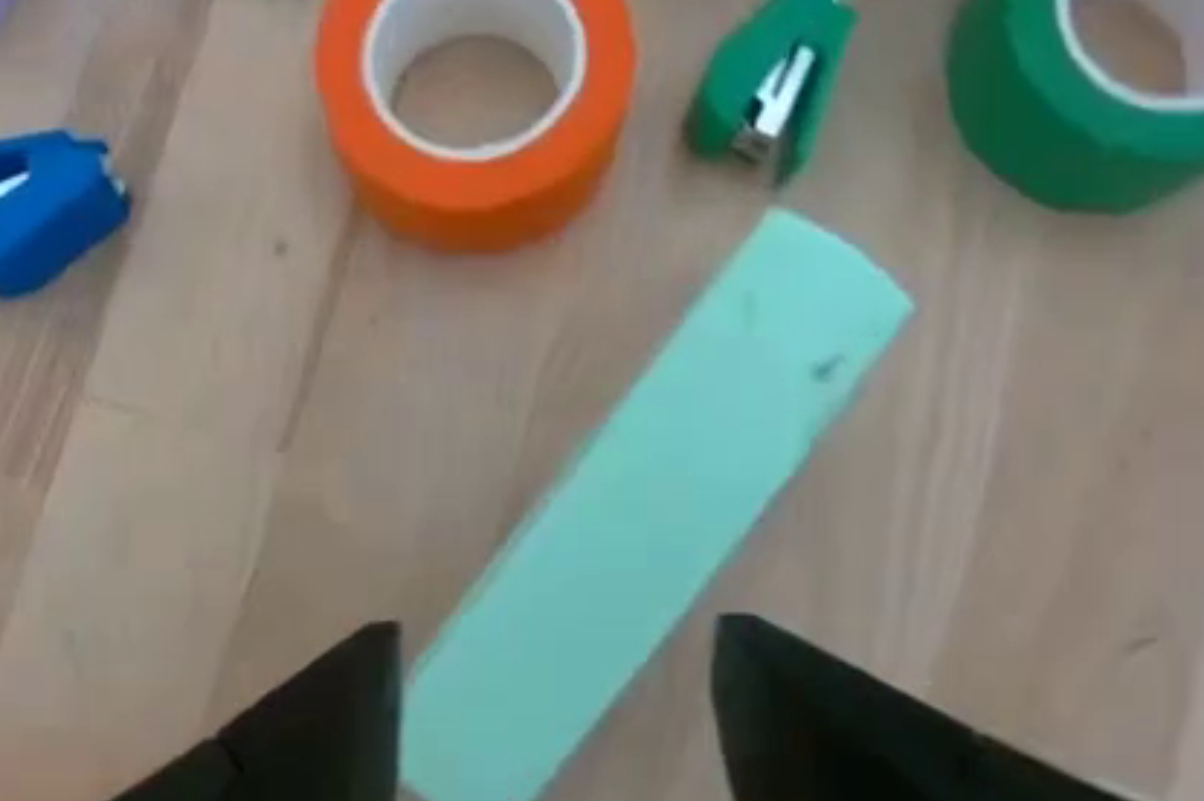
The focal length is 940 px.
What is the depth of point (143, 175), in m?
0.21
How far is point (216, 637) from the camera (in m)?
0.19
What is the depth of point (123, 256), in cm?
20.4
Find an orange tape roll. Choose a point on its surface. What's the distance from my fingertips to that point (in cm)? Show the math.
Where the fingertips would meet: pixel (555, 654), depth ≈ 10.9 cm
Orange tape roll: pixel (471, 198), depth ≈ 17.6 cm
Ahead = object depth - fingertip depth = 17.6 - 10.9 = 6.7 cm
Right of the fingertips ≈ -0.9 cm
Down from the fingertips ≈ -7.4 cm
Distance = √(ahead² + right² + down²) = √(6.7² + (-0.9)² + (-7.4)²) = 10.0 cm
